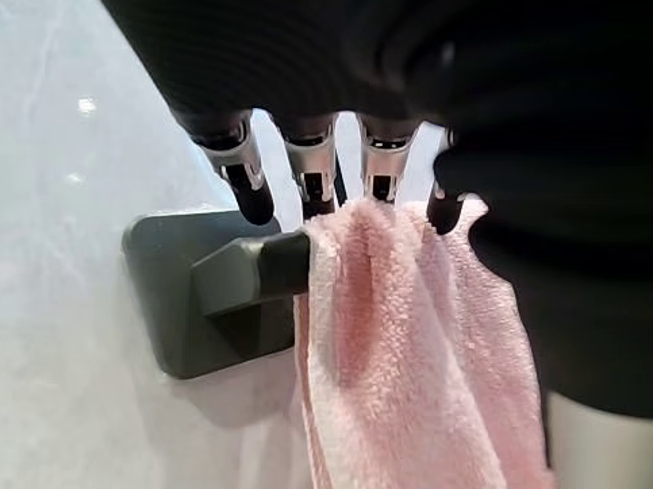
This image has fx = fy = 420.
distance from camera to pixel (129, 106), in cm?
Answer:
21.7 cm
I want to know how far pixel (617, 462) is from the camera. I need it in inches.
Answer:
2.4 in
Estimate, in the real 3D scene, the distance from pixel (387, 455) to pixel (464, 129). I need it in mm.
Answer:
134 mm
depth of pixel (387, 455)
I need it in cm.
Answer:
15.4 cm
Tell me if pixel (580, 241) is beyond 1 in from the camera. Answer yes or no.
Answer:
yes
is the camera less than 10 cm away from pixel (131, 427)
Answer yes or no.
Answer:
no
